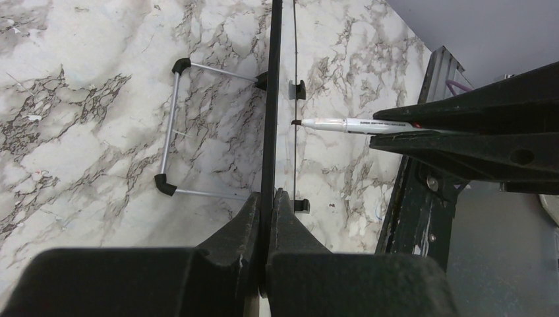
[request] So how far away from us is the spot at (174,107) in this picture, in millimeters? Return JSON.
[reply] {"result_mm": 311}
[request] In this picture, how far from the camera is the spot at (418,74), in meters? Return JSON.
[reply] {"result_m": 0.616}
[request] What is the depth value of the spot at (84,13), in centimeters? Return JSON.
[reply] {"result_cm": 29.3}
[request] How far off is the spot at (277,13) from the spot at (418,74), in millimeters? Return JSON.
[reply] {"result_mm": 562}
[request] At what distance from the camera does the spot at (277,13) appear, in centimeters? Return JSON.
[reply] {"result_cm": 15.4}
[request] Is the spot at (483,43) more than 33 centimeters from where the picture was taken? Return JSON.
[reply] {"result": true}
